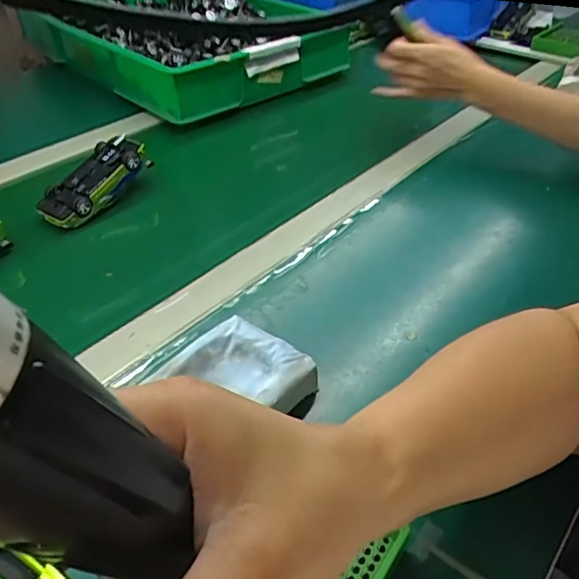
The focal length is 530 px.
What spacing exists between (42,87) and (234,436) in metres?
1.064

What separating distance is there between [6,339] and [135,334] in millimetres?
342

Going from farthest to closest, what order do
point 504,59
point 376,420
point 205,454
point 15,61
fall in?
point 15,61 → point 504,59 → point 376,420 → point 205,454

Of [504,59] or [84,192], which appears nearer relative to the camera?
[84,192]

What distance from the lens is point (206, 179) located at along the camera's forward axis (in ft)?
2.919

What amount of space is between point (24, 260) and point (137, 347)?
8.02 inches

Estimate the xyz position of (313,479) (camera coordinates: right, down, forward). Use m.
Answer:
(0.008, 0.060, 0.168)

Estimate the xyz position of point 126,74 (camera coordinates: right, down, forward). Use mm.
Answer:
(-227, -299, 745)

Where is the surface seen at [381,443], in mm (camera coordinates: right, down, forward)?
(35, 59, 203)

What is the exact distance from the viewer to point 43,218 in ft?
1.796

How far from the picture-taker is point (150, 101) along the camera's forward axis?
73.9 cm

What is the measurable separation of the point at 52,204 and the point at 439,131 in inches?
19.54

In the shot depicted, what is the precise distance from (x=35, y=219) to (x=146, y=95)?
0.278 meters

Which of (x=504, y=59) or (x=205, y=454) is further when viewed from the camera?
(x=504, y=59)

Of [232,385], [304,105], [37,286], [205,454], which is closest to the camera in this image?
[205,454]

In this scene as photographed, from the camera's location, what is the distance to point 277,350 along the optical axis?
382 millimetres

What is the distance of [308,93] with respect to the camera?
78.9cm

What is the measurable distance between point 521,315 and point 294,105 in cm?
55.2

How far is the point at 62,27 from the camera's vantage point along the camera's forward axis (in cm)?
78.5

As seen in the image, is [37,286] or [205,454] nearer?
[205,454]

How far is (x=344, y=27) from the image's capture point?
2.512 feet

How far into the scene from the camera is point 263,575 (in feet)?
0.471

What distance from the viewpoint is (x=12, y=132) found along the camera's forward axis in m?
1.147
